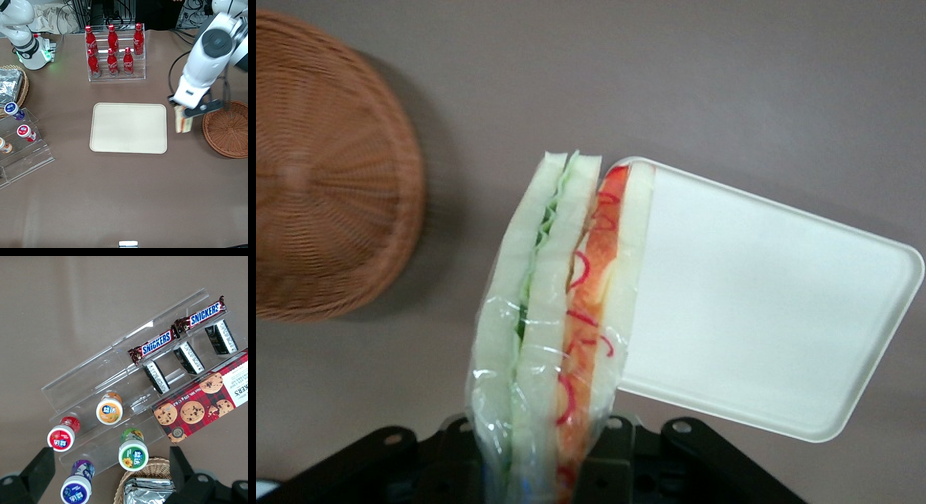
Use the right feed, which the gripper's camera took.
> How far from the camera would you say the tray at (769, 305) is?
47.5 cm
> How far from the camera would you say the sandwich at (559, 315) is?
11.7 cm
> How far from the camera would you say point (433, 142) is?
43.3 cm
> How far from the camera would you say point (832, 51) is?
41.3 cm
